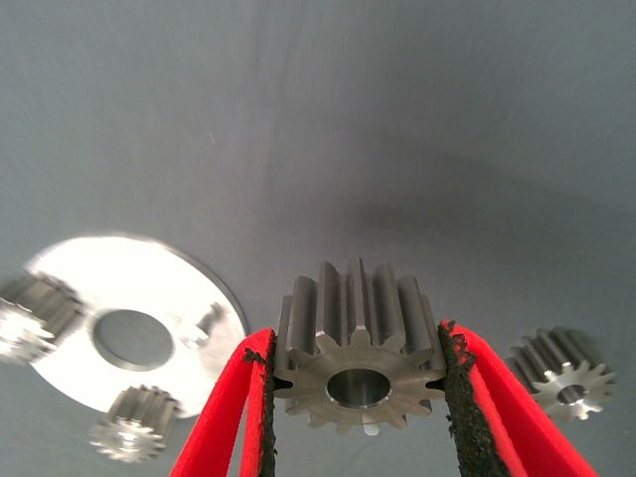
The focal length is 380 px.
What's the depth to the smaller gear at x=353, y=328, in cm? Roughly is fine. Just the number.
8
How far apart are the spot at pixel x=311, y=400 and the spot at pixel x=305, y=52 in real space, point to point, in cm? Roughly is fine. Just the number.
15
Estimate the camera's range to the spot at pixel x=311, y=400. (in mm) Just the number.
93
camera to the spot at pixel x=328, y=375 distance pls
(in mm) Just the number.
87
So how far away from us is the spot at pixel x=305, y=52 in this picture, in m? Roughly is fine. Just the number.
0.17
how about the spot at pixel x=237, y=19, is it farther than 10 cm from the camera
yes
